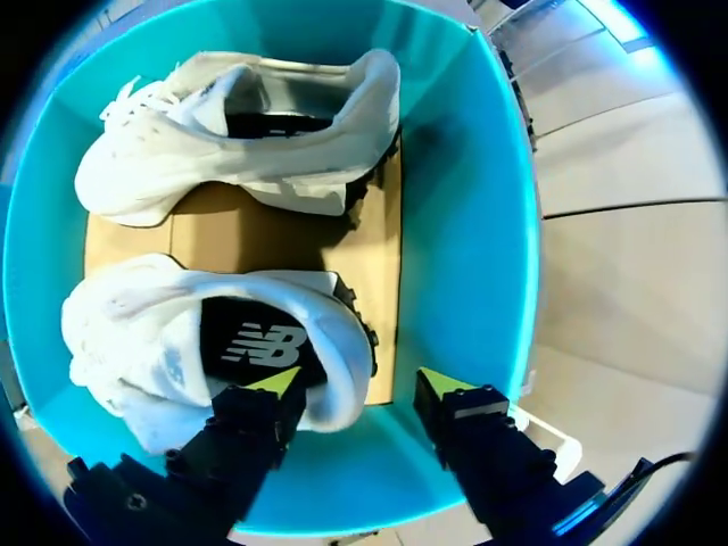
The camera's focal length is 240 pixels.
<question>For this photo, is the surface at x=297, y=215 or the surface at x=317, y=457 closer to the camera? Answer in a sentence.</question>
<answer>In the depth comparison of the surface at x=297, y=215 and the surface at x=317, y=457, the closer one is the surface at x=317, y=457.</answer>
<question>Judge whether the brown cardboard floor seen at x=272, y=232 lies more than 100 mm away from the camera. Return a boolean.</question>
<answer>true</answer>
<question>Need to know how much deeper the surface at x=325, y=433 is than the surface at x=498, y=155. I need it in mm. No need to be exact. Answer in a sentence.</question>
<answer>Measured from the camera, the surface at x=325, y=433 sits behind the surface at x=498, y=155 by 67 mm.</answer>
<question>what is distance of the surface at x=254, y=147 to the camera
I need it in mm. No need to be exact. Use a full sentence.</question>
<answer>The distance from the camera to the surface at x=254, y=147 comes out to 99 mm.</answer>
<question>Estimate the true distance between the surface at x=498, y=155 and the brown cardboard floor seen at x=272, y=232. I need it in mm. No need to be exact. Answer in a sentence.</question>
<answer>Between the surface at x=498, y=155 and the brown cardboard floor seen at x=272, y=232, the distance is 170 mm.</answer>
